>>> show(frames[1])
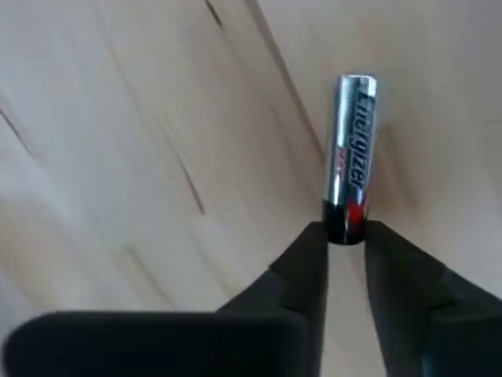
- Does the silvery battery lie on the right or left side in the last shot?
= right
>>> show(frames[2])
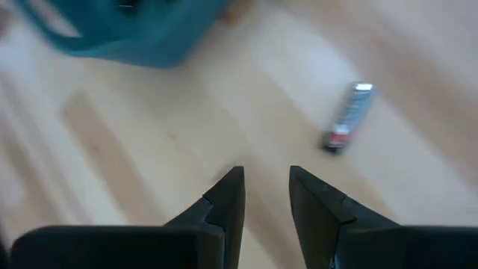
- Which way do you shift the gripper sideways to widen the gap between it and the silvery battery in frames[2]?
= left
